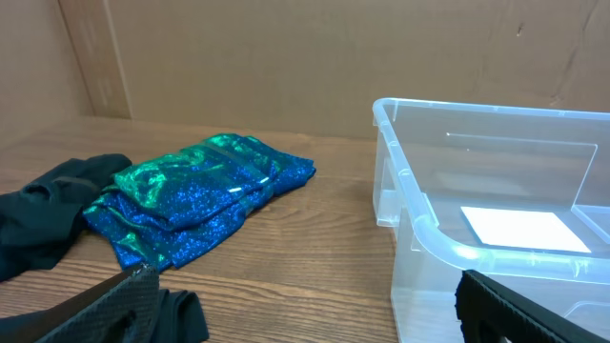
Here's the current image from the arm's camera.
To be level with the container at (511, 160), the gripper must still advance 12 inches.
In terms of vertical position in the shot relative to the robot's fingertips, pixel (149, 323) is further down.
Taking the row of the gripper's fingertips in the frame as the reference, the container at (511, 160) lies above it.
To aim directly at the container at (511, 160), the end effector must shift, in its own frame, down.
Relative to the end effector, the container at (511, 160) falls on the right.
